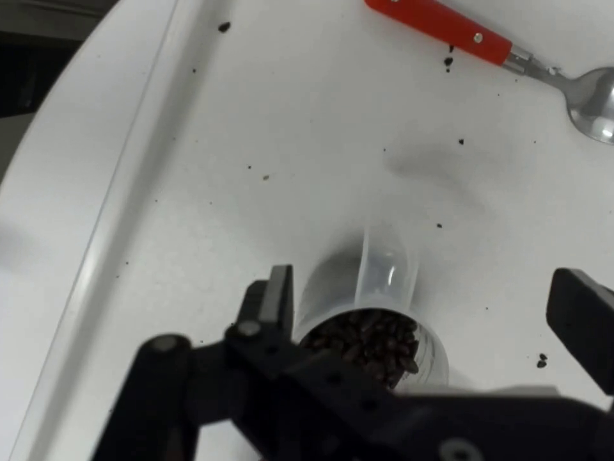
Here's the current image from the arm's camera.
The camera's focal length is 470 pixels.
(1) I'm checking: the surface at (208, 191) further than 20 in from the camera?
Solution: nope
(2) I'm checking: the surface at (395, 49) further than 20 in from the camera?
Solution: nope
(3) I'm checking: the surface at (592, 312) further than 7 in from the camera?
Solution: nope
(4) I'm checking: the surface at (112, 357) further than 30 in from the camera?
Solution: nope
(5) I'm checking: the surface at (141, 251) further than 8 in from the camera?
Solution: yep
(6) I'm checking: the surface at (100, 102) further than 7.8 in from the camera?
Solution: yep
